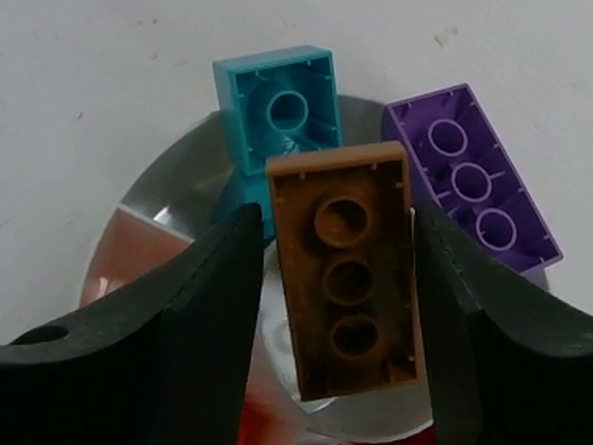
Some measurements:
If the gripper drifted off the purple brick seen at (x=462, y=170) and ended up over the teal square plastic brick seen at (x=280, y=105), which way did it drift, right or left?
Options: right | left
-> left
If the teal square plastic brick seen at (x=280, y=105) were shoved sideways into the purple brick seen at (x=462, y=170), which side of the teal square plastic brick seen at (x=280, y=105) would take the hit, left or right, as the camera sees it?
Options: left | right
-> right
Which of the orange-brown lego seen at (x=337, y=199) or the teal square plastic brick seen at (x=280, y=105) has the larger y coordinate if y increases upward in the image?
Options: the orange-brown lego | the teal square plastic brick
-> the teal square plastic brick
